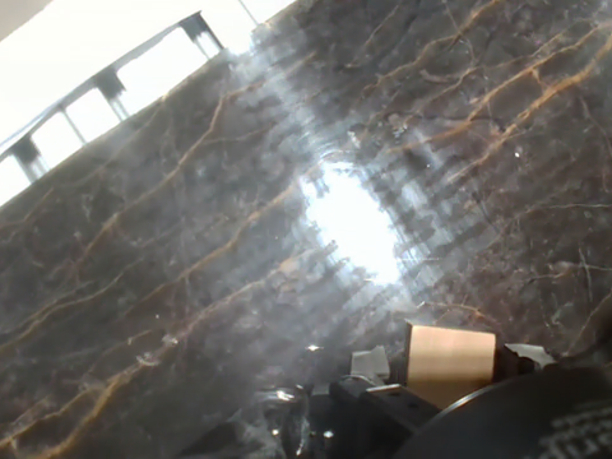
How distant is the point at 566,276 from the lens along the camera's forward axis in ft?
0.74

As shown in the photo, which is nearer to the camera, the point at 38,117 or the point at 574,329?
the point at 574,329

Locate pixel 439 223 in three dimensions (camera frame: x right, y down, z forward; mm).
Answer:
(55, -2, 234)

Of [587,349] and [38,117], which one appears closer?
[587,349]

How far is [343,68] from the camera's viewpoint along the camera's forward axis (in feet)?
0.81

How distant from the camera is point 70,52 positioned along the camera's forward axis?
0.26 meters

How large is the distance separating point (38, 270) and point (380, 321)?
5.54 inches

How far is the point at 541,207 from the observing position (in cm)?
23.1

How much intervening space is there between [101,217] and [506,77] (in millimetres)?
179

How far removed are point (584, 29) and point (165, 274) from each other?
8.00 inches

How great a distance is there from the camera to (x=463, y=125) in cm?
23.8

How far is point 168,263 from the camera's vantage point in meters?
0.24

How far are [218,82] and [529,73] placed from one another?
13.1cm

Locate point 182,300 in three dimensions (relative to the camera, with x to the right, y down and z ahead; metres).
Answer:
(-0.050, 0.029, 0.238)

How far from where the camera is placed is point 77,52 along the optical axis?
25.6cm

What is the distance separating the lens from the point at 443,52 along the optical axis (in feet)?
0.80

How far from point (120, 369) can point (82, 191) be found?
0.245ft

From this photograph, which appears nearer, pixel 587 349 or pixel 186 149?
pixel 587 349

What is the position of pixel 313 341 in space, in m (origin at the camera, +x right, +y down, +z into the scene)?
(0.003, 0.045, 0.232)

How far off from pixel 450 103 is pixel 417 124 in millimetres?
16

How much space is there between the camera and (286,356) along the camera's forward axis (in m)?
0.23
